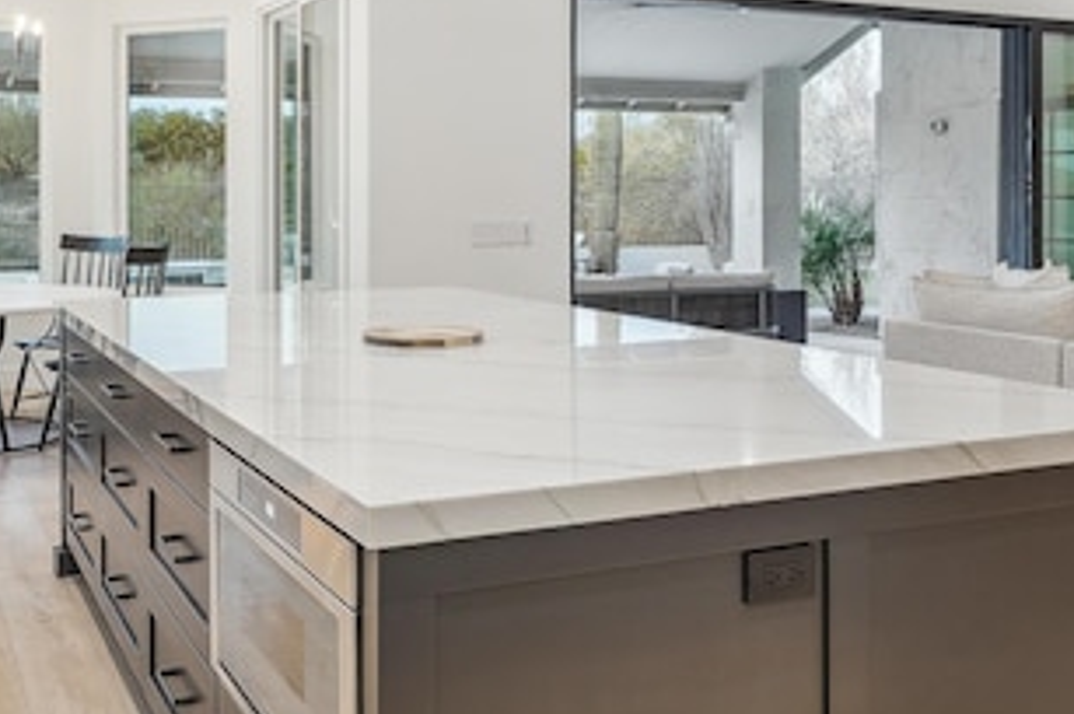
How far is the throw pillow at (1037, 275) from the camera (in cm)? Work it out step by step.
Edges: (989, 275), (1072, 277)
True span ≈ 35.9 cm
Span in pixels = √((1072 − 989)² + (277 − 275)²) = 83 px
Focal length ≈ 1180 px
Distance from the camera = focal length × true span ÷ span in pixels = 1180 × 35.9 ÷ 83 = 510.4 cm
